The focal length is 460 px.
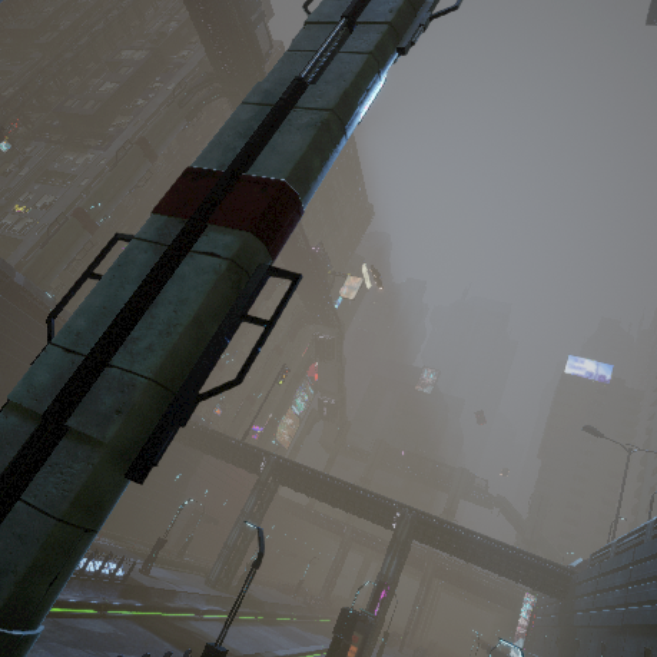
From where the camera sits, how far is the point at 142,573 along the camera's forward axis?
30626 mm

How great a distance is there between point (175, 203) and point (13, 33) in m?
82.7

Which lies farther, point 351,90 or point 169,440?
point 351,90

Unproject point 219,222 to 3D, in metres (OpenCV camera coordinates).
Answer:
(-1.60, -1.54, 7.21)

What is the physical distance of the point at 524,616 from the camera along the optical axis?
48731 millimetres

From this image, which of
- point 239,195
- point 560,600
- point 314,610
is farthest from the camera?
point 314,610

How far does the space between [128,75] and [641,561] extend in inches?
2434

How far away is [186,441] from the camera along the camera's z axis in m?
45.8

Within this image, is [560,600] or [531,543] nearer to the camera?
[560,600]

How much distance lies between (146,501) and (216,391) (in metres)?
48.1

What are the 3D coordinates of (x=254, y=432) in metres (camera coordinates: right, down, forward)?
(-12.36, 17.89, 76.75)

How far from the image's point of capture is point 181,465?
50925 mm

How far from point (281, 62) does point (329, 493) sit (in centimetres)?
3508

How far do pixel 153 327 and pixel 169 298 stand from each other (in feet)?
1.57

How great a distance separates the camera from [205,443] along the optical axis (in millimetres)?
44808

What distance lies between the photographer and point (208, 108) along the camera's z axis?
59569 mm

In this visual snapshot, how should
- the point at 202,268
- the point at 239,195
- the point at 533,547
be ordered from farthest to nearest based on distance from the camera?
the point at 533,547, the point at 239,195, the point at 202,268

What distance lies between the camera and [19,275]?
33.9 meters

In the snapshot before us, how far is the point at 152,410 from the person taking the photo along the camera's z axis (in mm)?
5813

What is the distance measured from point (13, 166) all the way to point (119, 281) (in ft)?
183

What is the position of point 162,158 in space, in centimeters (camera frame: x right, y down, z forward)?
(-1836, -1867, 5526)

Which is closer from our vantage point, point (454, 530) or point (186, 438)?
point (454, 530)

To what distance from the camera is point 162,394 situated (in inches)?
233
